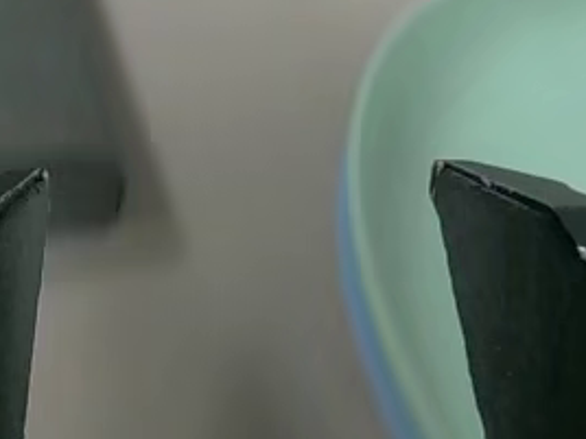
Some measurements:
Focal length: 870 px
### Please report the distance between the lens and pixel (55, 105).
Depth: 17 cm.

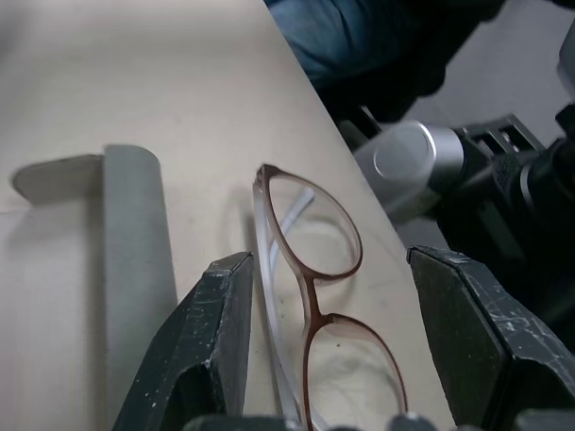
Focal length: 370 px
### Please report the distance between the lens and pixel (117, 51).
Depth: 22 cm.

